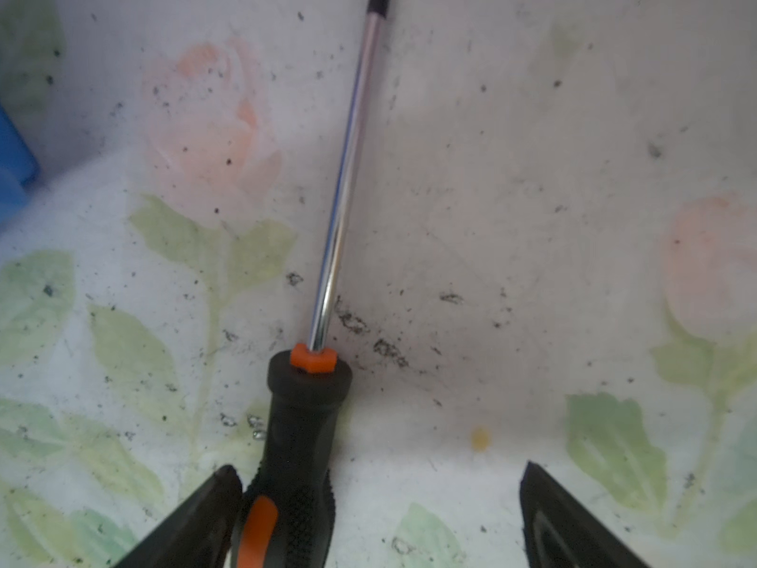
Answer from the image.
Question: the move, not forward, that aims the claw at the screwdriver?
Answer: Approximately 0.026 m to the left and 0.005 m down.

